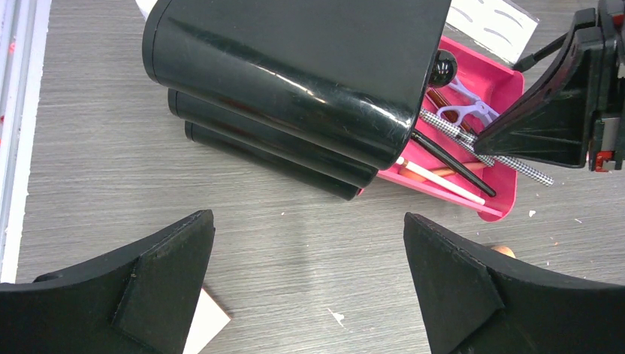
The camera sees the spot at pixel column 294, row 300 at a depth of 0.347 m.
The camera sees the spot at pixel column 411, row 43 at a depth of 0.227 m.
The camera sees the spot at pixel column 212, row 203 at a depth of 0.364 m.
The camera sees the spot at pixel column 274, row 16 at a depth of 0.217 m.
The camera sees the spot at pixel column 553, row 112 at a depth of 0.233 m.
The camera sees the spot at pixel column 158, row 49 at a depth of 0.206 m.
